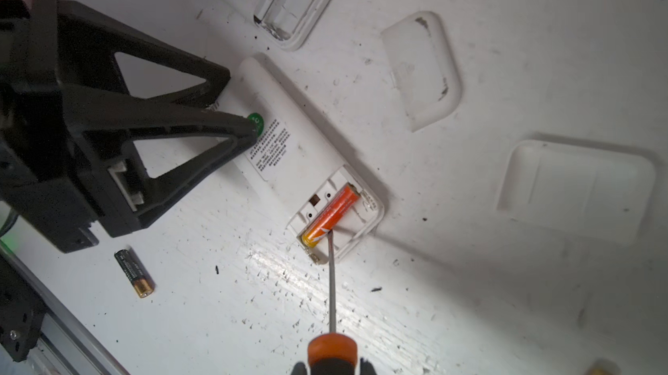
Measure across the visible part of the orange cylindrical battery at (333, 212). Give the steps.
True span ≈ 4.2 cm
Edges: (304, 244), (354, 189)
Span in the image = √((354 − 304)² + (244 − 189)²) = 74 px
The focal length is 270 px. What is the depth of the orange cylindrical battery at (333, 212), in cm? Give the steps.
Distance = focal length × true span ÷ span in the image = 270 × 4.2 ÷ 74 = 15.3 cm
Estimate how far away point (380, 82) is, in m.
0.153
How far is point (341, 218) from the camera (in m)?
0.152
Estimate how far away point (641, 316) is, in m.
0.121
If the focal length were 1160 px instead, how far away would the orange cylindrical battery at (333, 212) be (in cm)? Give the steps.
Distance = focal length × true span ÷ span in the image = 1160 × 4.2 ÷ 74 = 65.8 cm
